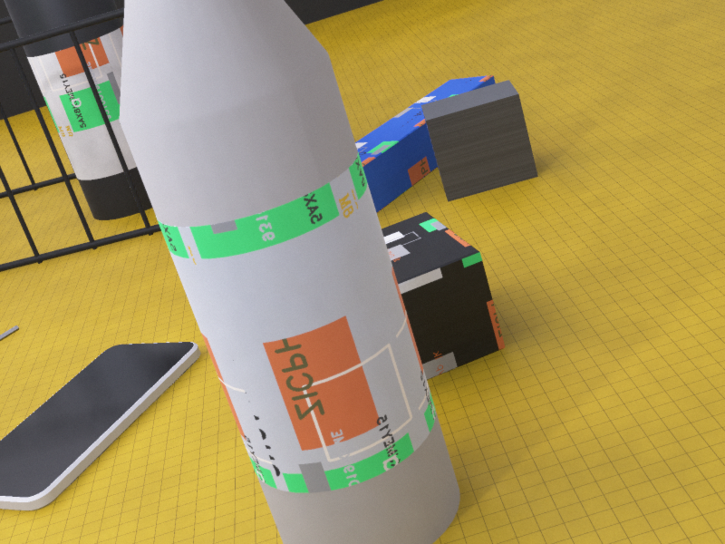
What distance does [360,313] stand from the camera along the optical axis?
368mm

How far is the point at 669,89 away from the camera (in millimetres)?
834

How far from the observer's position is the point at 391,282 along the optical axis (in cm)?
38.6

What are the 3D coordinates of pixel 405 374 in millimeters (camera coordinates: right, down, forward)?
(16, 38, 389)

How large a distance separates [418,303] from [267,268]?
6.60 inches

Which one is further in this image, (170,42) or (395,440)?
(395,440)

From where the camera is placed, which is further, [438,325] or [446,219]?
[446,219]

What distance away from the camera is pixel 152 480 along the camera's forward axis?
1.676 ft

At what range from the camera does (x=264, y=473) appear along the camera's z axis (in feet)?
1.311

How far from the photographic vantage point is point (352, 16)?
1590 mm

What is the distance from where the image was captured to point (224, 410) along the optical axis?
1.822 feet

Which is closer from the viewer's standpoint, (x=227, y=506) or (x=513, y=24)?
(x=227, y=506)

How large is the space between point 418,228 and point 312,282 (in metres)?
0.210

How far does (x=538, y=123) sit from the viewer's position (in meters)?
0.849

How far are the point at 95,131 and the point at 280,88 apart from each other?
61.8 centimetres

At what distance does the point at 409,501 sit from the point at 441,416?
0.096 m

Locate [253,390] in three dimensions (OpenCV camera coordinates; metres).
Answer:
(-0.039, 0.042, 0.376)
